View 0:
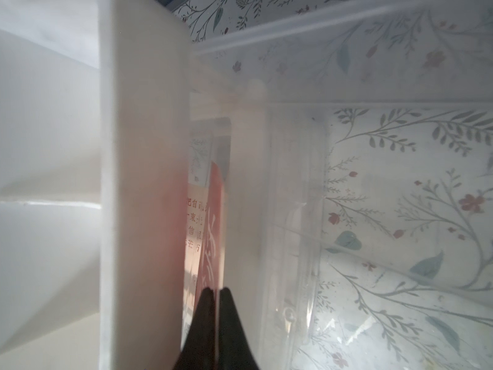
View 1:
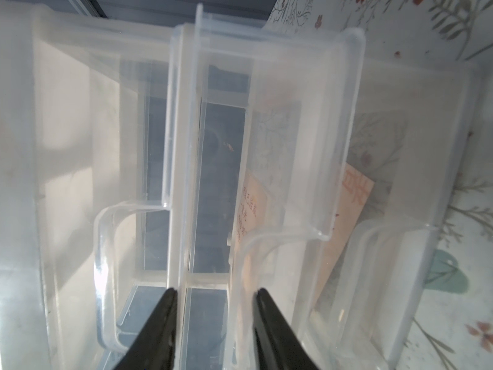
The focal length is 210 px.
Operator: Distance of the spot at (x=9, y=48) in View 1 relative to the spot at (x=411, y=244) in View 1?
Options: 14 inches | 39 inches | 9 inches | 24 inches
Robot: 9 inches
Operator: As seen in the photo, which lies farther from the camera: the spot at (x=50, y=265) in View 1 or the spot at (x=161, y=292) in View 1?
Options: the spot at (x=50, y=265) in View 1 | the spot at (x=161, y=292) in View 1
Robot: the spot at (x=161, y=292) in View 1
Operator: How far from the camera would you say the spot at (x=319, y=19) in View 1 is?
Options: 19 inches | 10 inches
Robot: 10 inches
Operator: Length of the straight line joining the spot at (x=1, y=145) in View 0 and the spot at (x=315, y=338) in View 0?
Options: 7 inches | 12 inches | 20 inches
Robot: 12 inches
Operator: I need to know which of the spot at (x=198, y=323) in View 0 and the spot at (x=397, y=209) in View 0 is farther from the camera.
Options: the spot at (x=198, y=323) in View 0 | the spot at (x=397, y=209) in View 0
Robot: the spot at (x=397, y=209) in View 0
